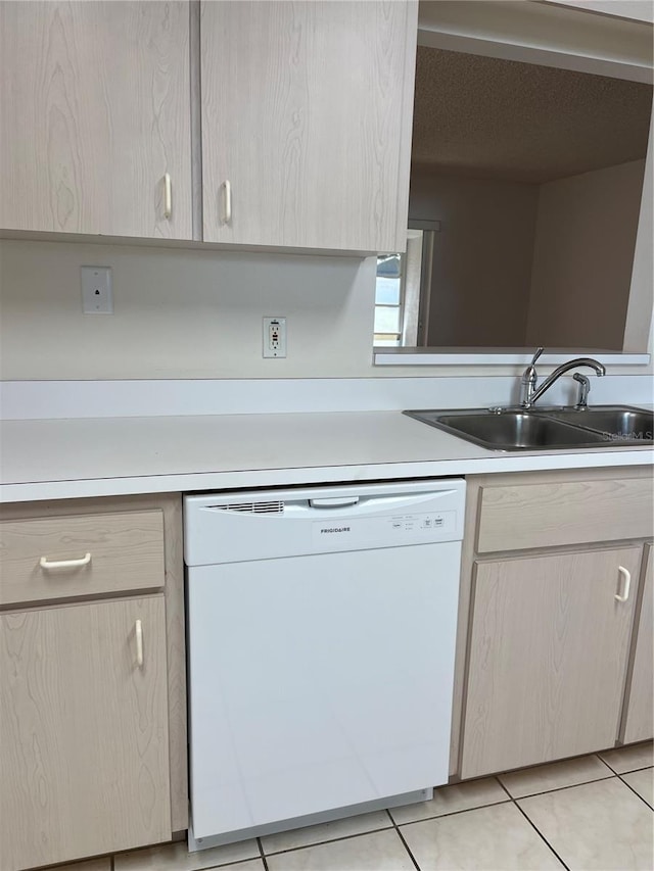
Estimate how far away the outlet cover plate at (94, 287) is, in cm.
166.0
